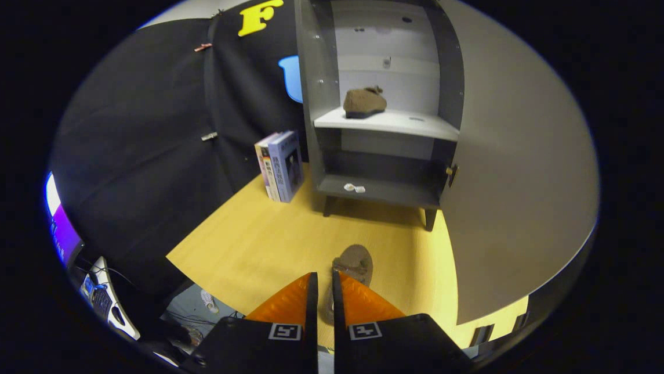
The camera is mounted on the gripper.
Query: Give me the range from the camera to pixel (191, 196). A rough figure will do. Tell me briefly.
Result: Roughly 770 millimeters from the viewpoint.
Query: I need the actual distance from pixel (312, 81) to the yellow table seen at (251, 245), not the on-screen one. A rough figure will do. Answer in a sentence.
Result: My estimate is 525 millimeters.
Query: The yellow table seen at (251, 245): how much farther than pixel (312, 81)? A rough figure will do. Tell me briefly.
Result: Roughly 105 millimeters farther from the camera.
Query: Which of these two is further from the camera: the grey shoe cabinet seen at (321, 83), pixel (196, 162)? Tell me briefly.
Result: Farther: pixel (196, 162)
